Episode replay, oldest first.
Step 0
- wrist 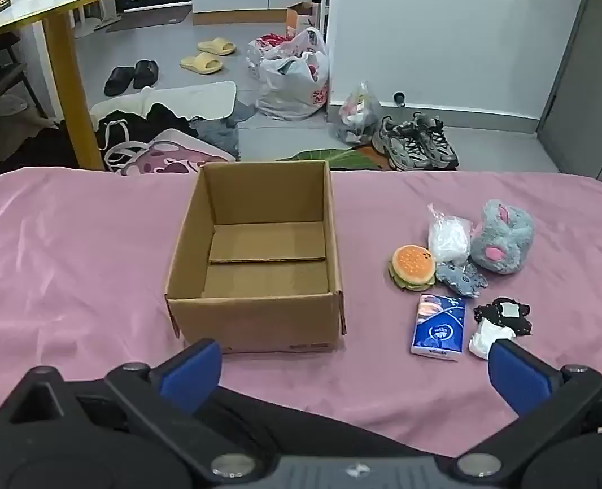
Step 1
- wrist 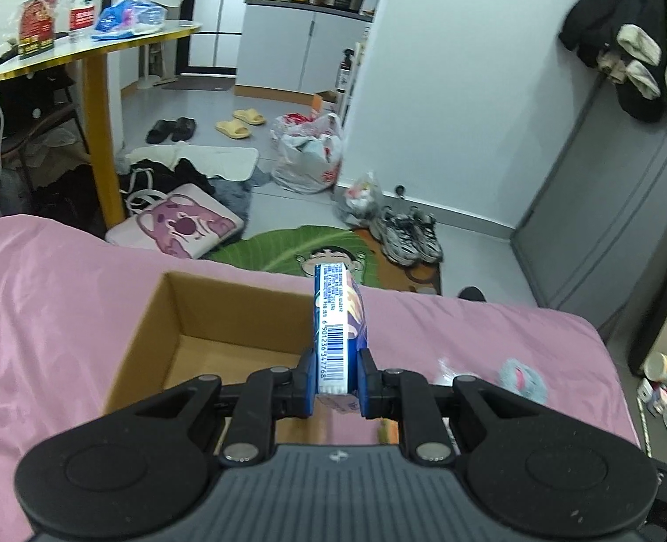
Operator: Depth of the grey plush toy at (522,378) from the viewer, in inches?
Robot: 11.8
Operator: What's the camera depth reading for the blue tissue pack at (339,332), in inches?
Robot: 5.6
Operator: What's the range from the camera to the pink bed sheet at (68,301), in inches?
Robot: 12.1
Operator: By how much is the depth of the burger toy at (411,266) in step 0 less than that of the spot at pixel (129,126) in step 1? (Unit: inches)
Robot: 43.9
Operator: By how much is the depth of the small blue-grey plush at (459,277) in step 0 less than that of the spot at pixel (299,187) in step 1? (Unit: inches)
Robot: 34.5
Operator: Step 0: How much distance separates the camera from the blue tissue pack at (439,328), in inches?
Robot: 16.1
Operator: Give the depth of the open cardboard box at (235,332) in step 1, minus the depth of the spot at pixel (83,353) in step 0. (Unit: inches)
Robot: -3.4
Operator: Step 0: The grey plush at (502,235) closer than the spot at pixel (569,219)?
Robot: yes
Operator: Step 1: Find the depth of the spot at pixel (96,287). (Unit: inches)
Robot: 13.1
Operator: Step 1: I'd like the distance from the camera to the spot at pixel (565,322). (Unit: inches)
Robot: 17.8
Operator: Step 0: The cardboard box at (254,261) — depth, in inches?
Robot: 19.5
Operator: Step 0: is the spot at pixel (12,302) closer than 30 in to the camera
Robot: yes
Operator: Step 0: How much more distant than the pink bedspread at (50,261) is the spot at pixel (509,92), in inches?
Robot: 37.6
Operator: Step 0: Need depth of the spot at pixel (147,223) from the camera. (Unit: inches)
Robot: 21.6
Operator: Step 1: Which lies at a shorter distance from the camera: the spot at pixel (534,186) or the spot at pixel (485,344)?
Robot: spot at pixel (485,344)
